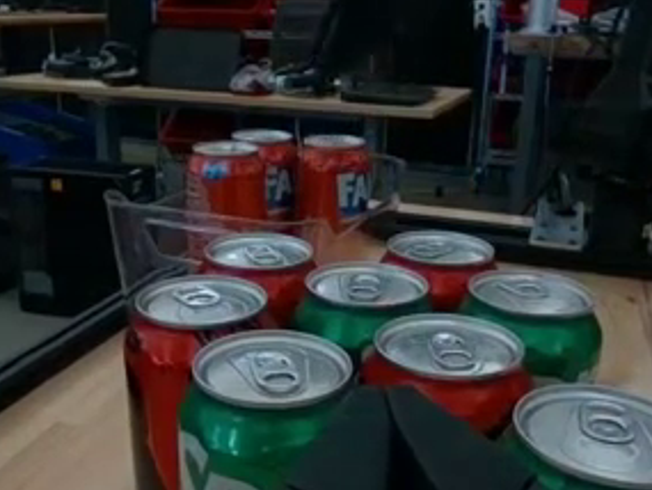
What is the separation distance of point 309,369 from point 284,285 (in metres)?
0.099

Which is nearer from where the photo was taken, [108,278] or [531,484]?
[531,484]

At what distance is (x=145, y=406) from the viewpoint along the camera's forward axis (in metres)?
0.298

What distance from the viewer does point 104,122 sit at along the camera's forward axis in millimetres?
3401

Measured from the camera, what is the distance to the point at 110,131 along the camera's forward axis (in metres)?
3.428

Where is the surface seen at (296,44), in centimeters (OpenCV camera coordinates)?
(-12.5, -82.0, 310.4)

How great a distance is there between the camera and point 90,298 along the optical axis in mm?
2832

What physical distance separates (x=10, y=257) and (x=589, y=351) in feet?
10.118

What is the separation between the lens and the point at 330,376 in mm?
247

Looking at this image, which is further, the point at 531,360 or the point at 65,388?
the point at 65,388

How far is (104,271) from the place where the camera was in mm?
2806

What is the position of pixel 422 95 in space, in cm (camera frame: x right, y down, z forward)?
(36.2, -56.6, 286.8)

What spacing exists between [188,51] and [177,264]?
8.792 ft

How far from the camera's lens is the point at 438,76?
12.099ft

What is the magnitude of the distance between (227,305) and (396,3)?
29.4cm

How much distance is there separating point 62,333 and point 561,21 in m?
2.821

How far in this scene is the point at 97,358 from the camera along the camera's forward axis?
1.732ft

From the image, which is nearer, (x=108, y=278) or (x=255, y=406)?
(x=255, y=406)

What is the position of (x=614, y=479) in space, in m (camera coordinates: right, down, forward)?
(0.078, 0.064, 0.198)

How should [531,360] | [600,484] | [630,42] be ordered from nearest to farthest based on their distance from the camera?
[600,484] < [531,360] < [630,42]

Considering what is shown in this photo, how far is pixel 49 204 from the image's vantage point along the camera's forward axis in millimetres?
2769

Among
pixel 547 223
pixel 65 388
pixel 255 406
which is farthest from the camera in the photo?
pixel 547 223

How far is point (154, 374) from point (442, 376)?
11.3 cm
